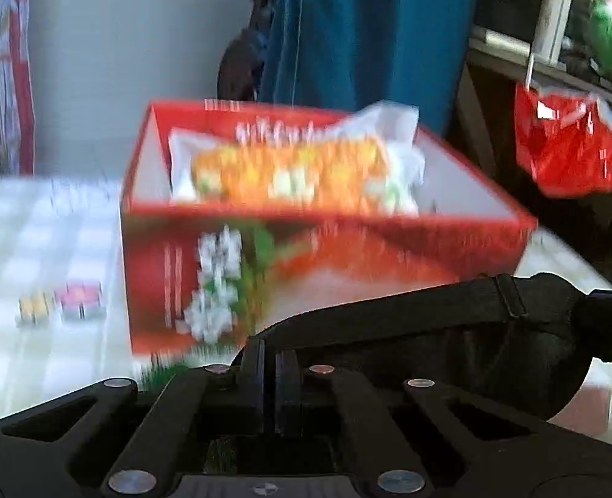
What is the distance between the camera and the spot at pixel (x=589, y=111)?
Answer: Roughly 19 in
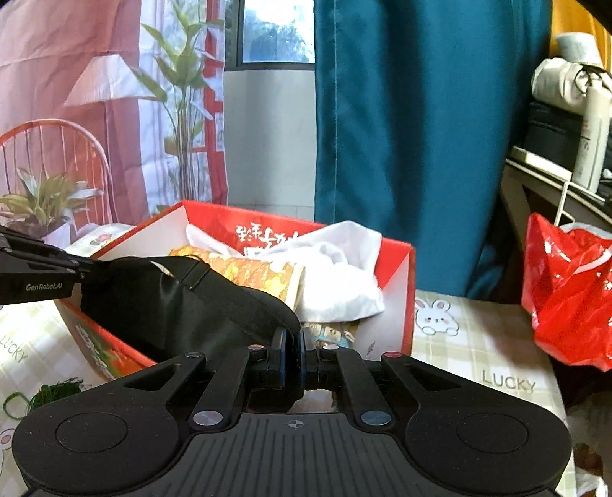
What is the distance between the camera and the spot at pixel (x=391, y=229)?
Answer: Roughly 17 in
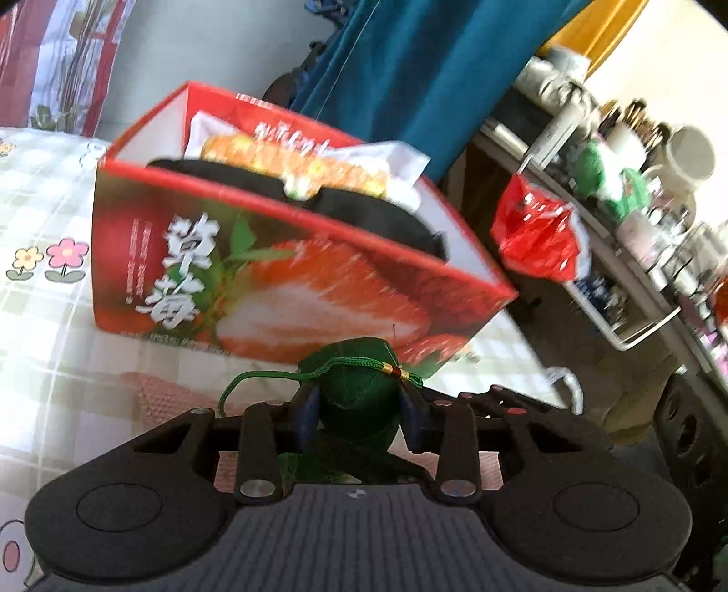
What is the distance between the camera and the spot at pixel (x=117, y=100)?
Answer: Roughly 49 in
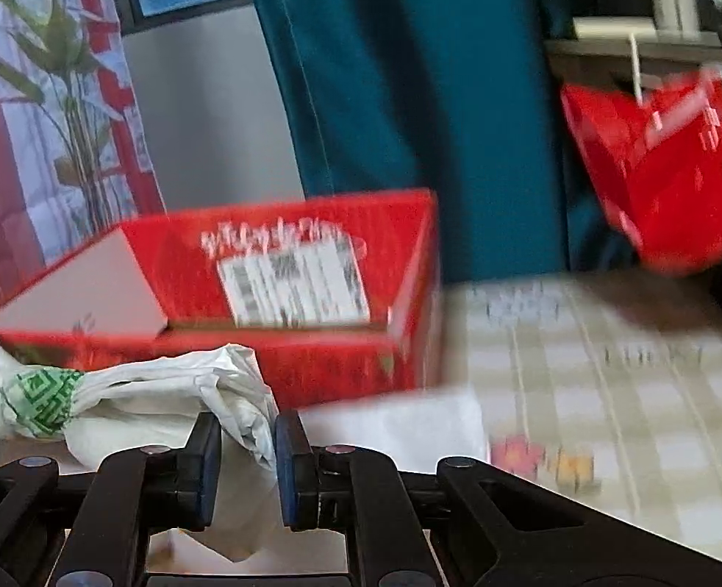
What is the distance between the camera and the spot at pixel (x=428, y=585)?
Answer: Roughly 2 in
